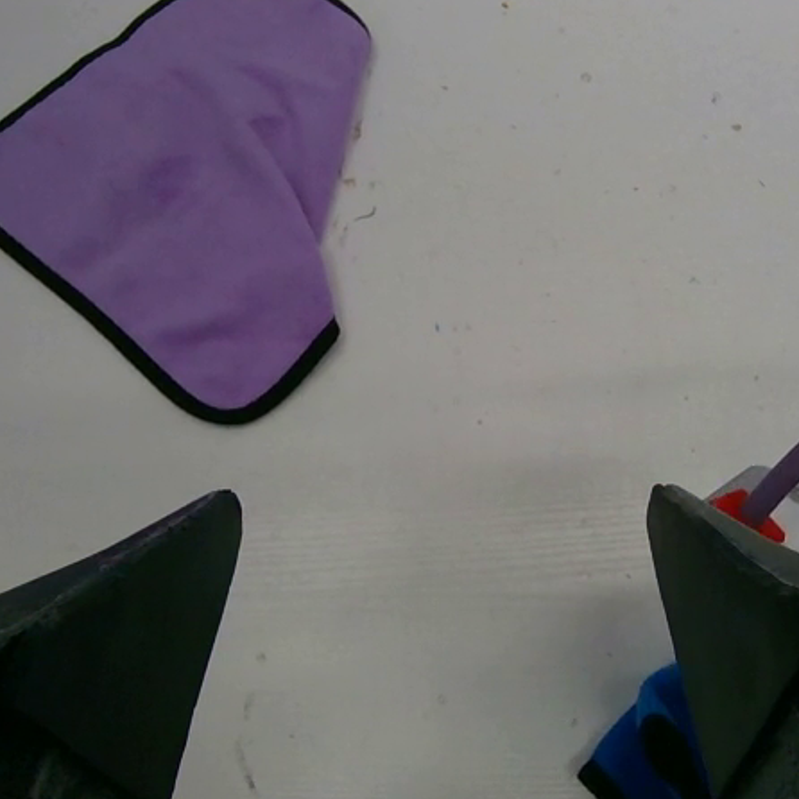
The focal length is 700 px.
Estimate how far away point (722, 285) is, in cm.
42.5
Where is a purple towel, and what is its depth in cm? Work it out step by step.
Location: (160, 185)
Edges: (86, 316), (354, 15)
Size in pixels = sqrt((354 - 86)**2 + (316 - 15)**2) = 403 px
Real size ~ 27.1 cm
Depth = focal length * real size / size in pixels = 700 * 27.1 / 403 = 47.1 cm
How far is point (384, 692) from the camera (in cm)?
34.3
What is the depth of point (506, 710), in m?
0.340
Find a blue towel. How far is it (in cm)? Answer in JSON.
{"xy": [645, 764], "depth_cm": 31.6}
